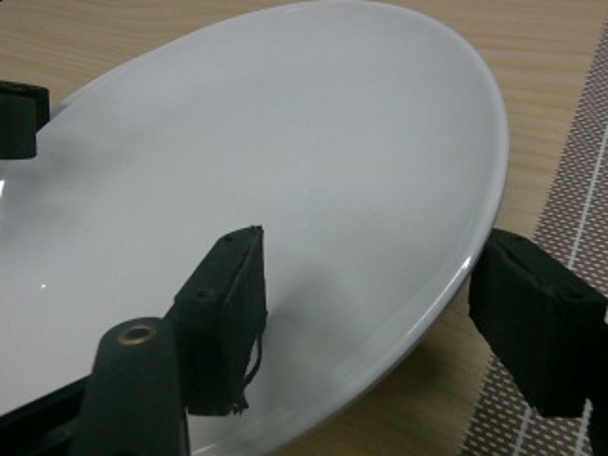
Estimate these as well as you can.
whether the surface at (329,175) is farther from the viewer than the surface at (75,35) No
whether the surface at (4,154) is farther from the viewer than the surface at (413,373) Yes
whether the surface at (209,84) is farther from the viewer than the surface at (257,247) Yes
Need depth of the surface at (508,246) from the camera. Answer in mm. 81
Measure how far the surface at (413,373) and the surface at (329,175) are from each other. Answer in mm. 75
